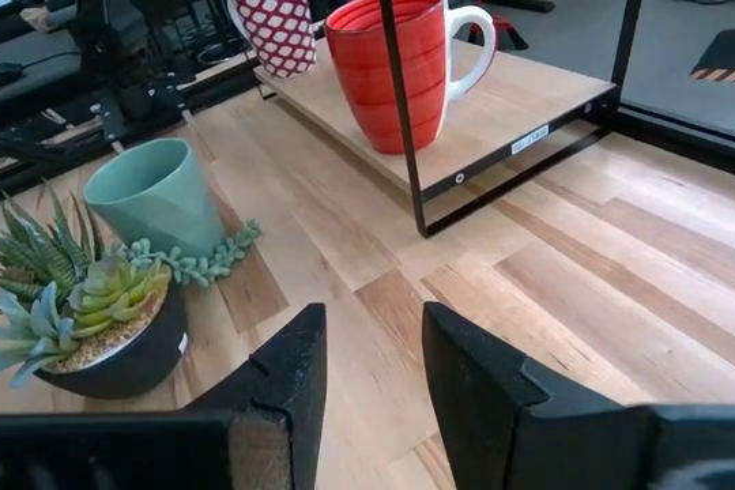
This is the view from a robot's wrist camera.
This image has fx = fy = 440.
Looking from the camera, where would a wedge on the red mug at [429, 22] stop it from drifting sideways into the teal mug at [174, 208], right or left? left
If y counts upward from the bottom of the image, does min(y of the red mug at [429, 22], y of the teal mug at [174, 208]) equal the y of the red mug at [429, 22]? no
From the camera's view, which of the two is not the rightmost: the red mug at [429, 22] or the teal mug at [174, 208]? the teal mug
